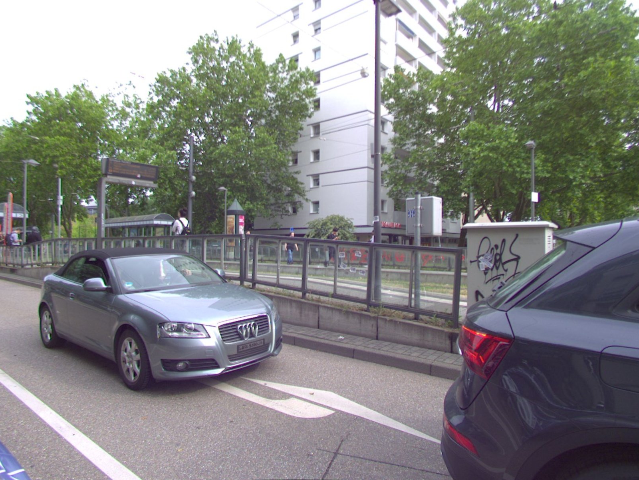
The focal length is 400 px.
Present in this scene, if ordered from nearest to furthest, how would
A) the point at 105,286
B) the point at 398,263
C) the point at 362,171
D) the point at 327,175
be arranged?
the point at 105,286 → the point at 398,263 → the point at 362,171 → the point at 327,175

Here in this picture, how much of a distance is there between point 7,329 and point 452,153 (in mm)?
32843

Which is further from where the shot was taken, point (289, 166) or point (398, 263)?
point (289, 166)

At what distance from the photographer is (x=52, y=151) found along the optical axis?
36.7 metres

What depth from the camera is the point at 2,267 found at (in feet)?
57.5

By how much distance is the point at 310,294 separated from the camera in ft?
21.1

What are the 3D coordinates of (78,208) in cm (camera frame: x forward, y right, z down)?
(6211, -3875, -492)

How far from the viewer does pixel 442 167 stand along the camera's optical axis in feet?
125

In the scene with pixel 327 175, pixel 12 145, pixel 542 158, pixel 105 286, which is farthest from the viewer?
pixel 12 145

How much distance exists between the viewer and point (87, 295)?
4.54 metres

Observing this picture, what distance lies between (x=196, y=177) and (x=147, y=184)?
30618mm

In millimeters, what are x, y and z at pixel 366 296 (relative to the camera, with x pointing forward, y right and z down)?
(6440, 745, 878)

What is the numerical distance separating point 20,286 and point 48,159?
35655 mm

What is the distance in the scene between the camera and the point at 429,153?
3332cm

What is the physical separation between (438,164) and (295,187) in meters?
13.9

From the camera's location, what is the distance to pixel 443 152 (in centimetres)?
3374

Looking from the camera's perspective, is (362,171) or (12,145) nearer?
(362,171)

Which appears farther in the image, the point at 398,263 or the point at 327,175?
the point at 327,175

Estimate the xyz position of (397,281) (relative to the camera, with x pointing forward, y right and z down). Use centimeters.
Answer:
(1464, 284, 145)

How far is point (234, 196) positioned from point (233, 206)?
352 centimetres

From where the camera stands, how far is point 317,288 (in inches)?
284

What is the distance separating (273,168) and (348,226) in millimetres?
10883

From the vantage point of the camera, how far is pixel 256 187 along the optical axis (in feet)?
120
